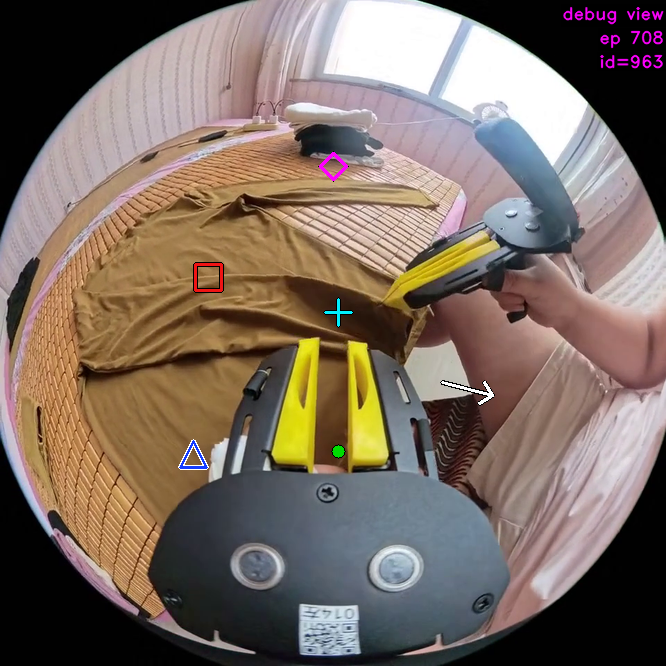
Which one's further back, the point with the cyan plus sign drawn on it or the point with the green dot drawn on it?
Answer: point with the cyan plus sign drawn on it
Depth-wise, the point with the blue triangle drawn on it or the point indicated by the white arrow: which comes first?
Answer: point with the blue triangle drawn on it
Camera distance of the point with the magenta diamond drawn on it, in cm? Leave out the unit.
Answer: 45.8
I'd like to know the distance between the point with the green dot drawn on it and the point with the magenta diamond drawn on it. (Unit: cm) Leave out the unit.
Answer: 70.2
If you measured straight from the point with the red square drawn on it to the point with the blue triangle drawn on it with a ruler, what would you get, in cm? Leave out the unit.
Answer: 23.4
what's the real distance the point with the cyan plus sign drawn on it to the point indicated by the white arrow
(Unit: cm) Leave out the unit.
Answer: 25.4
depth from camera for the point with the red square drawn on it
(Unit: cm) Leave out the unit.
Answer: 24.3
